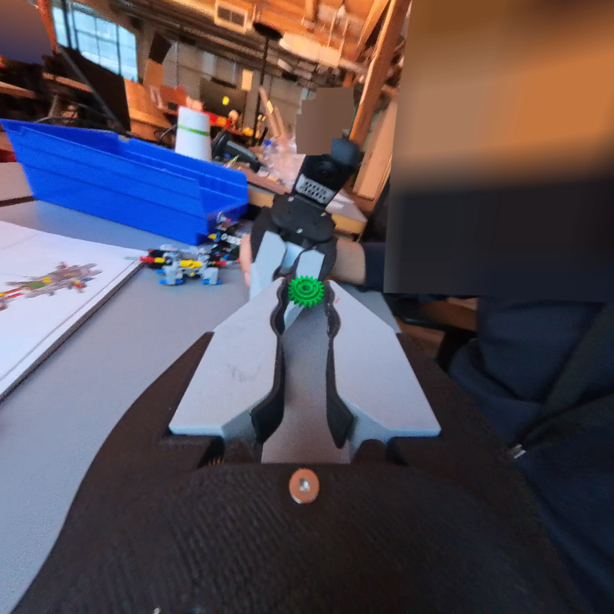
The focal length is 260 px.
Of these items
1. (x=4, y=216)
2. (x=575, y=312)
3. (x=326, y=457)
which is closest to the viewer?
(x=326, y=457)

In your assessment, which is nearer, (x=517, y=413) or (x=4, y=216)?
(x=517, y=413)

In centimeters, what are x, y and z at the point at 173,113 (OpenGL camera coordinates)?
(-155.4, 225.5, -300.5)

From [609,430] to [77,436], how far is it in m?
0.351

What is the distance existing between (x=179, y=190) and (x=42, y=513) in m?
0.363

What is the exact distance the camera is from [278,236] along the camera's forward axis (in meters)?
0.264

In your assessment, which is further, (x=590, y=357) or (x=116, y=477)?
(x=590, y=357)

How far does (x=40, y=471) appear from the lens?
135 millimetres

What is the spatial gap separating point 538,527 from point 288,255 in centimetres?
26.3

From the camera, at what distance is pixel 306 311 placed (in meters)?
0.340

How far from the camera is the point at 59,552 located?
0.045 meters

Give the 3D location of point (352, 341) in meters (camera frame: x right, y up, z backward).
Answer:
(0.016, -0.012, -0.091)

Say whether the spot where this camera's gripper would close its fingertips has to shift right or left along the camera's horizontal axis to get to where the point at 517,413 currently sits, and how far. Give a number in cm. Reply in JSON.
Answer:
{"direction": "right", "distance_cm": 19.8}

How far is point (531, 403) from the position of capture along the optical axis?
0.237m

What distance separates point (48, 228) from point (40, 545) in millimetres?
385

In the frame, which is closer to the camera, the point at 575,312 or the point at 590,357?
the point at 590,357

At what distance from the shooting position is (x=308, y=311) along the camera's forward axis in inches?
13.53

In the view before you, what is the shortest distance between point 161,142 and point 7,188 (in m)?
0.456

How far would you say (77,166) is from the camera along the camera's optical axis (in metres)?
0.368

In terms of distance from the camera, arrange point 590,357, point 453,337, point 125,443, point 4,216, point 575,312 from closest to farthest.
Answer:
point 125,443 → point 590,357 → point 575,312 → point 4,216 → point 453,337

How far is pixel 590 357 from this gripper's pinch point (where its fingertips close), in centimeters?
23.9

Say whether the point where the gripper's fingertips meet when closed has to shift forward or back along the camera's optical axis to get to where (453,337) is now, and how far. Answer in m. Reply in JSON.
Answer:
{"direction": "forward", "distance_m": 0.328}

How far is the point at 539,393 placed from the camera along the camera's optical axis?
0.786 ft

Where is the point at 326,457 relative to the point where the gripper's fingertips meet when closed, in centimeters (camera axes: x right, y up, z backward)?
(1.4, -12.2, -3.1)

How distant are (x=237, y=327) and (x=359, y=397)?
5.1 centimetres

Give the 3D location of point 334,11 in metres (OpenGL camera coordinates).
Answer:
(0.483, 5.216, -4.555)

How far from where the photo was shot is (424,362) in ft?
0.271
